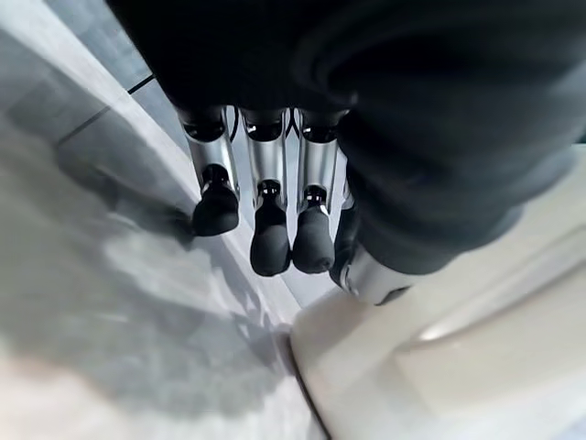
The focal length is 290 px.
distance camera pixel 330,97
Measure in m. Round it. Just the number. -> 0.06
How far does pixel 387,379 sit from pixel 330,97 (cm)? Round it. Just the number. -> 13
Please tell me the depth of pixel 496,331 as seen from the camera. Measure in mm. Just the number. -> 128
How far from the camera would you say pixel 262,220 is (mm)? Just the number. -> 134
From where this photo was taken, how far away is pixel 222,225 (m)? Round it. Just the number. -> 0.12
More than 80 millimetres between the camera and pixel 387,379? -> yep
